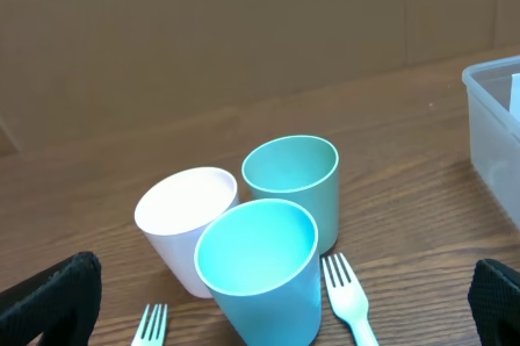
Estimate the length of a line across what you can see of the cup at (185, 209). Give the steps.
Physical size ≈ 7.8 cm
Edges: (168, 267), (198, 167)
Apparent size = √((198 - 168)² + (267 - 167)²) = 104 px
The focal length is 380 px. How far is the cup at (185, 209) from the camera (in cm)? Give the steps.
Depth = focal length × physical size / apparent size = 380 × 7.8 / 104 = 28.5 cm
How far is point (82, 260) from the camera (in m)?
0.088
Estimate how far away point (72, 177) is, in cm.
51.5
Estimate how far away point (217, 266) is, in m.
0.242
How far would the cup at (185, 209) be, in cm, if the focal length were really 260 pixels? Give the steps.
Depth = focal length × physical size / apparent size = 260 × 7.8 / 104 = 19.5 cm
